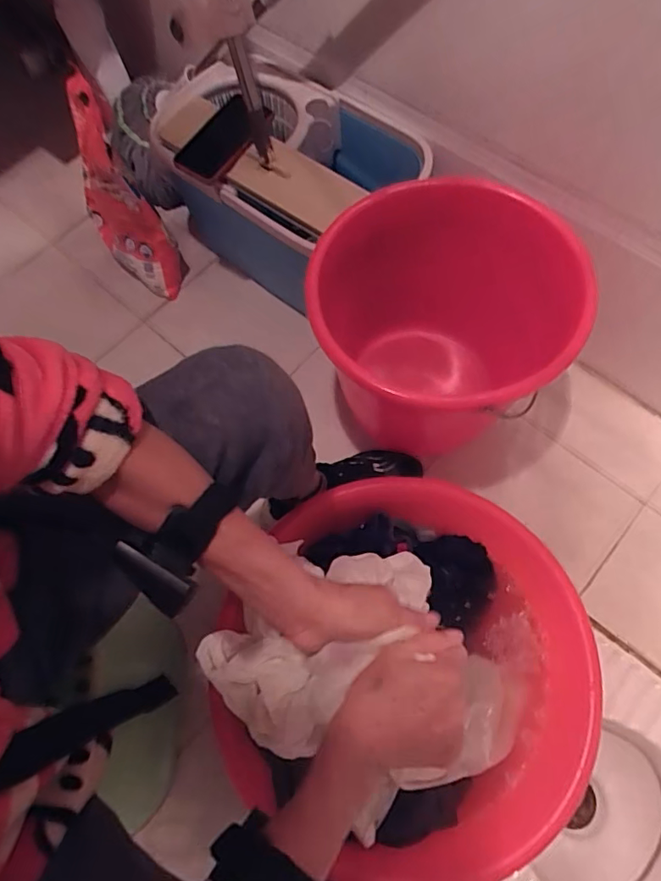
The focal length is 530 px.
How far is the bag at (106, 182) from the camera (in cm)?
96.8
